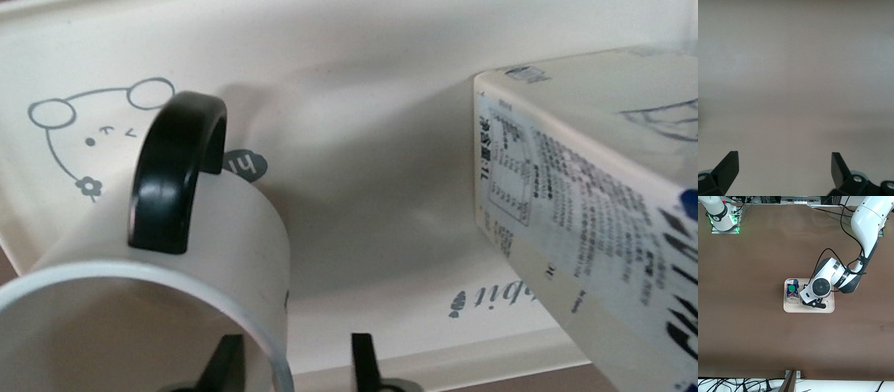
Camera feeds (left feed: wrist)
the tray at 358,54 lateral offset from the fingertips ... 2.3 cm right
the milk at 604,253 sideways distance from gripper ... 9.0 cm right
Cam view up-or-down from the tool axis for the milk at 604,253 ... up
